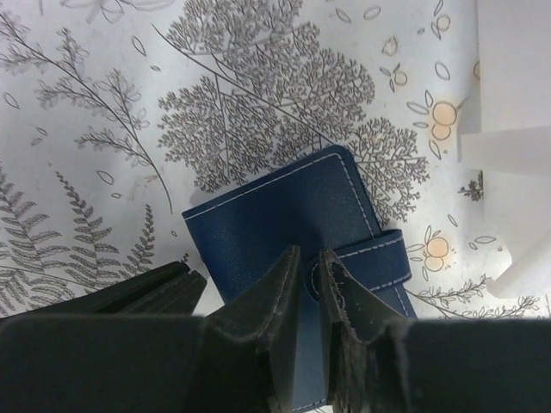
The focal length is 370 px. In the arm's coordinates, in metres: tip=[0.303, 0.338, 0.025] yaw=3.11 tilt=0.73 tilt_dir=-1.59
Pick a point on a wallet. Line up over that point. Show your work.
Wallet: at (303, 206)
Where the gripper would land: (309, 252)
Offset right in the image: about -0.003 m
Offset up in the image: about 0.019 m
Image right, in the arm's axes = (cos(yaw), sin(yaw)) = (cos(3.11), sin(3.11)) = (-1.000, 0.032)
Image up, in the arm's axes = (-sin(yaw), cos(yaw)) = (-0.032, -1.000)
Move = offset right * image right + offset up * image up = -0.003 * (-1.000, 0.032) + 0.019 * (-0.032, -1.000) = (0.002, -0.019) m
Target = tip + move = (0.303, 0.338) + (0.002, -0.019) = (0.305, 0.319) m
Length of the move = sqrt(0.002^2 + (-0.019)^2) = 0.019 m
Lined up before the move (within 0.02 m)? 0.019 < 0.02, so yes
